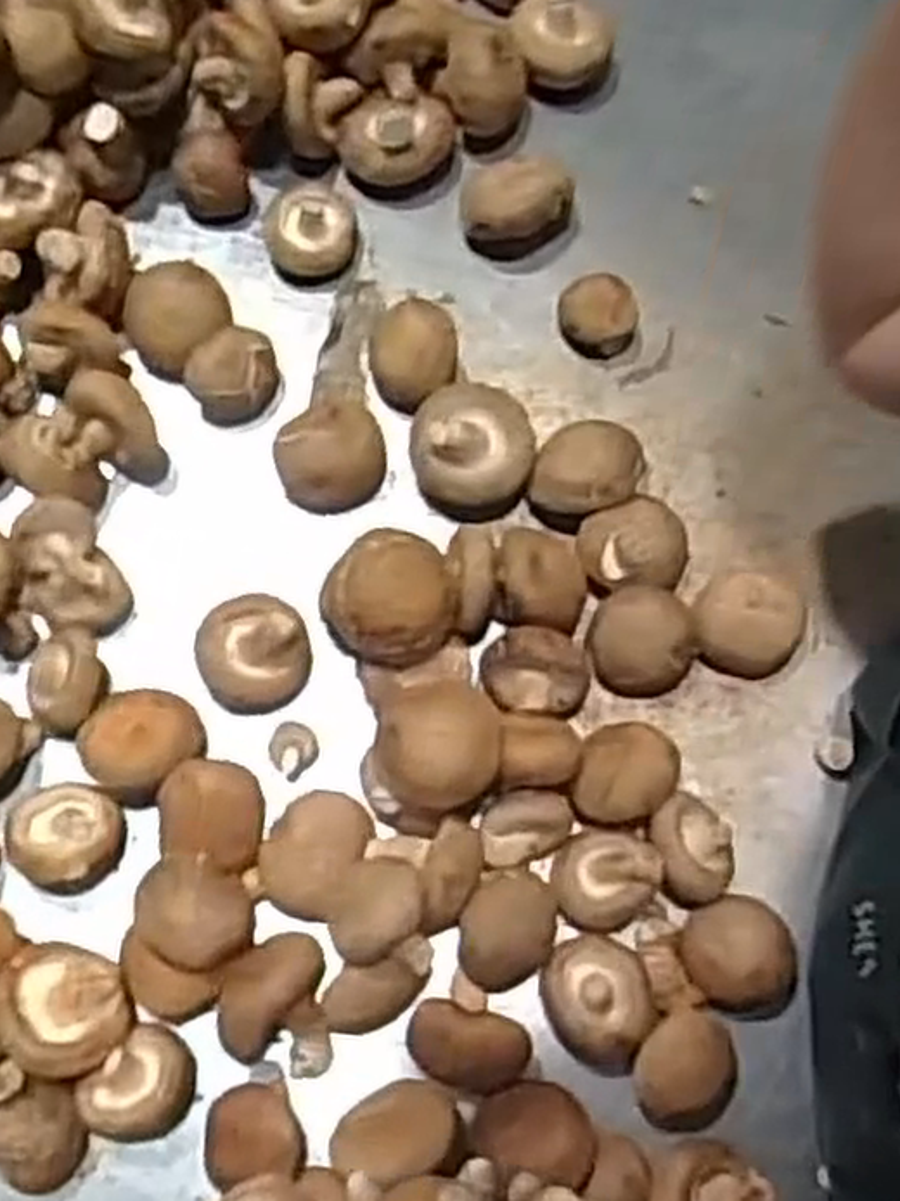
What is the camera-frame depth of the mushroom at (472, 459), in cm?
59.0
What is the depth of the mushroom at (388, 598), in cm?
54.9
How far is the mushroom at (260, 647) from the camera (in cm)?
56.7
